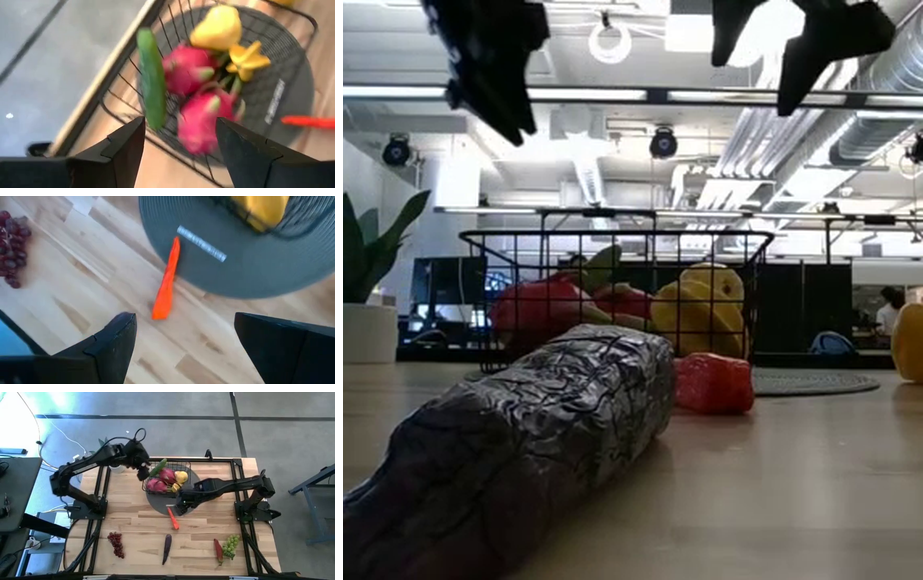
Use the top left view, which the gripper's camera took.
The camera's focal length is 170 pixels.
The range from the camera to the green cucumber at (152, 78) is 27 centimeters.
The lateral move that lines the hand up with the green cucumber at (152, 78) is 4 centimeters left.
